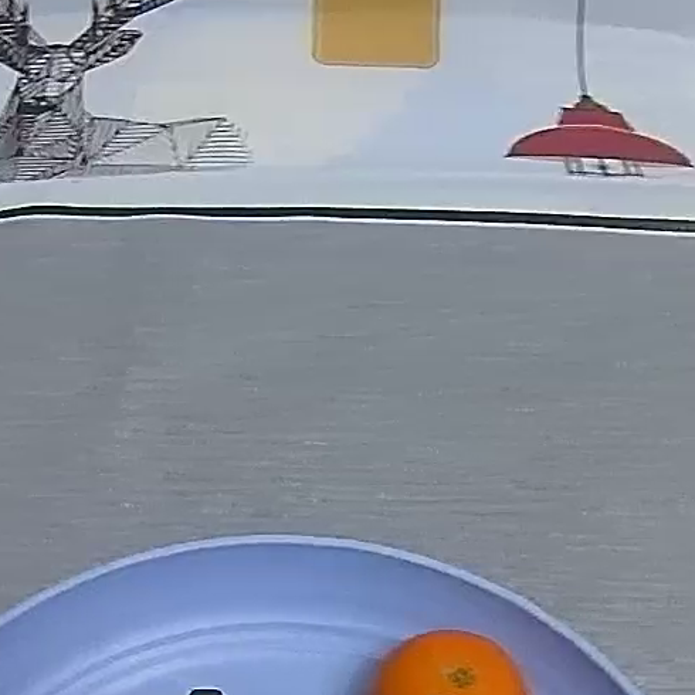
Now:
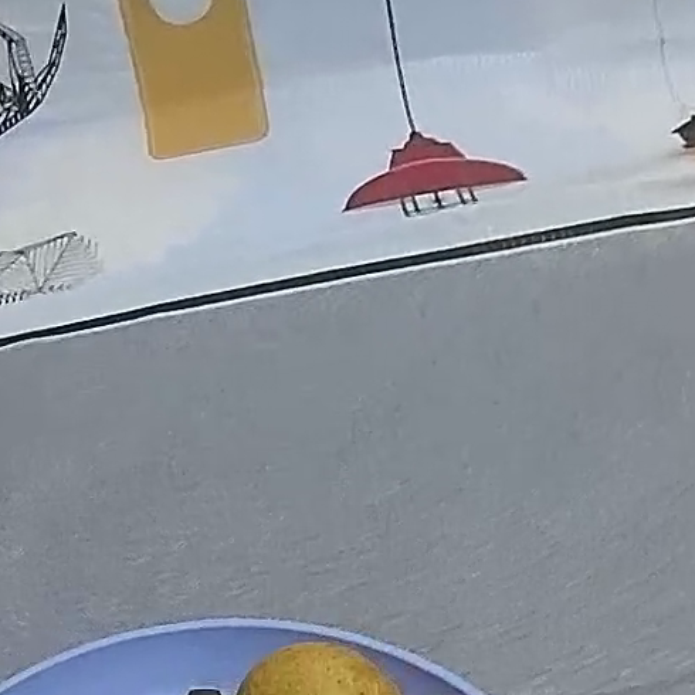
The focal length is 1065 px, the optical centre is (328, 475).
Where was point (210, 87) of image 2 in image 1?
[389, 2]
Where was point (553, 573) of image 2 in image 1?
[685, 564]
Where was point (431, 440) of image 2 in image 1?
[577, 404]
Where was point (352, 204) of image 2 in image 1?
[515, 152]
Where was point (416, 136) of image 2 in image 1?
[587, 99]
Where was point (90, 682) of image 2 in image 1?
[202, 582]
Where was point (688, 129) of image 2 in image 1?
out of view
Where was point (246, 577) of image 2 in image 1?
[371, 504]
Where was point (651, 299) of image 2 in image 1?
out of view
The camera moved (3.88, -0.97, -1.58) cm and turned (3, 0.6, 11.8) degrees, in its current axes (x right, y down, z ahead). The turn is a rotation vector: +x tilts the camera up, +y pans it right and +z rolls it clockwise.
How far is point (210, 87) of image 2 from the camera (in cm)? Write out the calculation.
Same point in image 1: (389, 2)
Lens distortion: too large to triangulate
Depth by eye ~ 51.1 cm
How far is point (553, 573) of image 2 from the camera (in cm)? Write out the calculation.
Same point in image 1: (685, 564)
Lens distortion: too large to triangulate
Depth by eye ~ 31.7 cm
